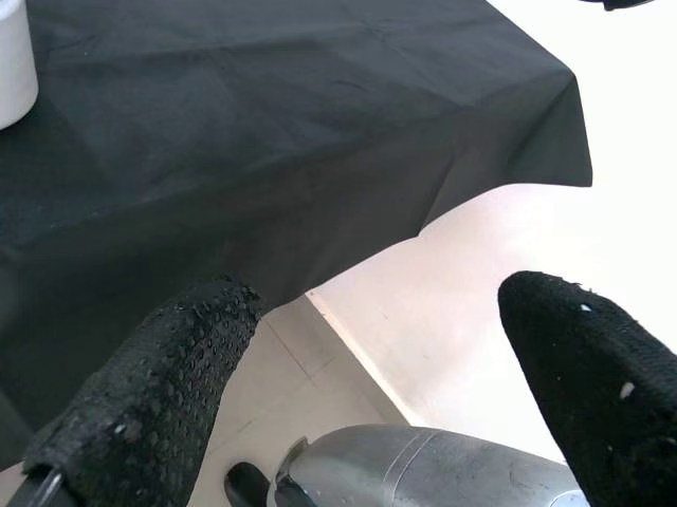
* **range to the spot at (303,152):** 8 in
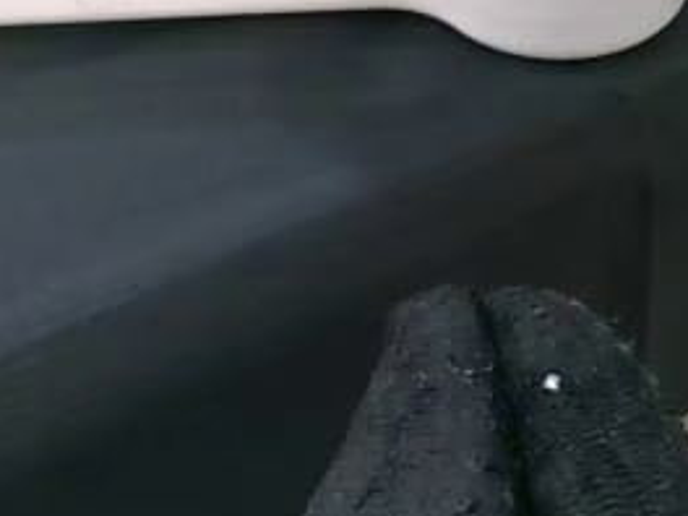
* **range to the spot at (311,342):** 8 in
